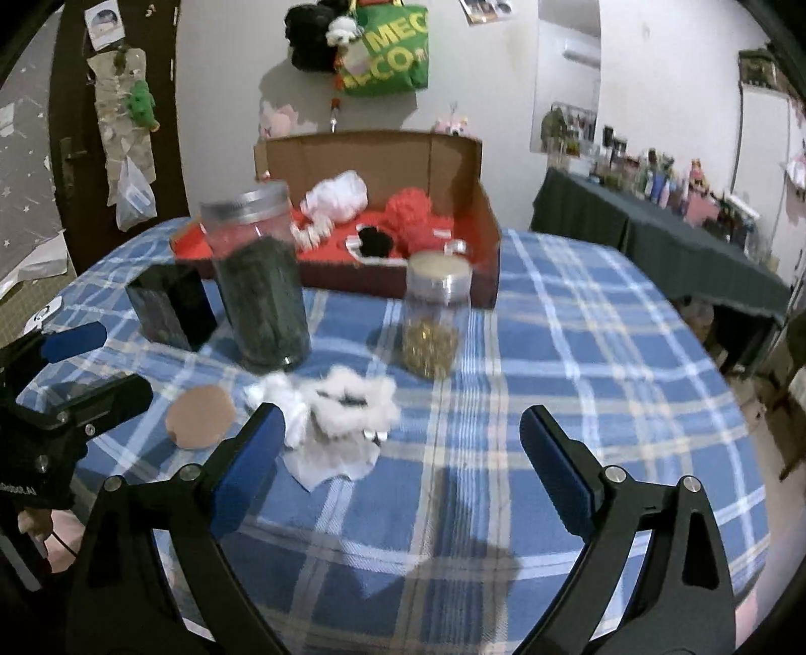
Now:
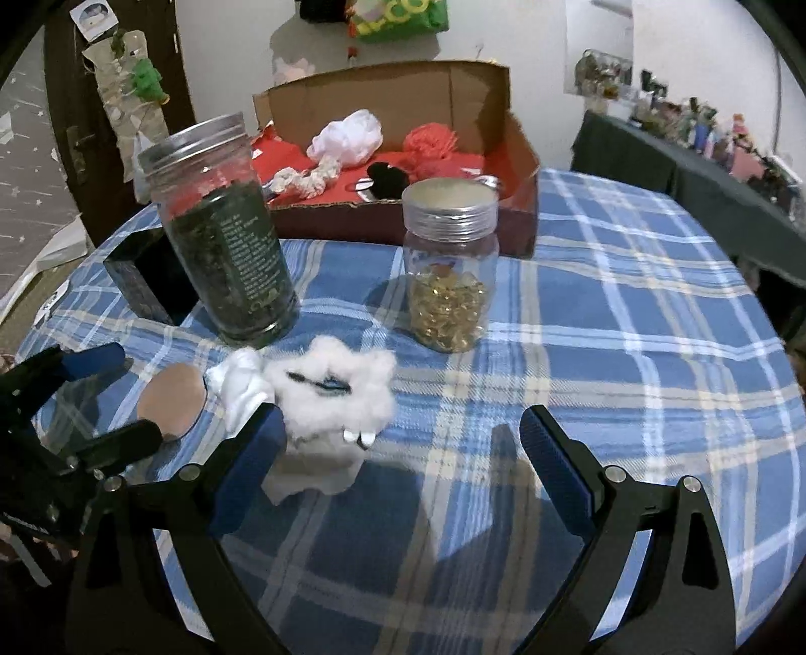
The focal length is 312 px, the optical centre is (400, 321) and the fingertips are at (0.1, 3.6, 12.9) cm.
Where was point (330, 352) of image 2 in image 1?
[345, 378]
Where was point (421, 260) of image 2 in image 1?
[413, 311]
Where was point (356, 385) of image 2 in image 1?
[370, 400]
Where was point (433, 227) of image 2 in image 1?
[427, 289]
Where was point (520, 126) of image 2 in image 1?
[488, 199]
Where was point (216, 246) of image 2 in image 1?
[258, 289]
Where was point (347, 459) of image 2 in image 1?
[367, 452]
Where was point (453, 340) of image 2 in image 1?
[435, 371]
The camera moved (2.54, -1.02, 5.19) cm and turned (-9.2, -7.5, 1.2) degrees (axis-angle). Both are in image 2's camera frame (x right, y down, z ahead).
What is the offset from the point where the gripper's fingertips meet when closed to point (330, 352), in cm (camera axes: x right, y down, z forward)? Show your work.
Same point in image 1: (345, 378)
Lens distortion: small
Corrected for the turn = (345, 378) rotated by (9.2, 7.5, -1.2) degrees = (388, 327)
Parallax in x = 388 − 330 = 58 px
Pixels from centre = 388 − 400 = -12 px
Depth = (focal length × move right − pixels from centre × move ahead) ÷ parallax = (312 × 2.54 − (-12) × 5.19) ÷ 58 = (792.48 − (-62.28)) ÷ 58 = 854.76 ÷ 58 = 14.7 cm
Right of the camera = (x − centre x) × depth ÷ focal length = (330 − 400) × 14.7 ÷ 312 = -3.3 cm
Down from the camera = (y − centre y) × depth ÷ focal length = (352 − 321) × 14.7 ÷ 312 = 1.5 cm
From the fingertips = (right, down, depth) − fingertips = (-3.3, 1.5, 14.7) − (0.1, 3.6, 12.9) = (-3.4, -2.1, 1.8) cm
Between the fingers? no
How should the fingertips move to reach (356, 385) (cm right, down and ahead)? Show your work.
Same point in image 1: (370, 400)
Lens distortion: small
Corrected for the turn = (370, 400) rotated by (9.2, 7.5, -1.2) degrees = (412, 348)
Parallax in x = 412 − 356 = 56 px
Pixels from centre = 412 − 400 = 12 px
Depth = (focal length × move right − pixels from centre × move ahead) ÷ parallax = (312 × 2.54 − 12 × 5.19) ÷ 56 = (792.48 − 62.28) ÷ 56 = 730.2 ÷ 56 = 13.0 cm
Right of the camera = (x − centre x) × depth ÷ focal length = (356 − 400) × 13.0 ÷ 312 = -1.8 cm
Down from the camera = (y − centre y) × depth ÷ focal length = (385 − 321) × 13.0 ÷ 312 = 2.7 cm
From the fingertips = (right, down, depth) − fingertips = (-1.8, 2.7, 13.0) − (0.1, 3.6, 12.9) = (-1.9, -0.9, 0.1) cm
Between the fingers? yes
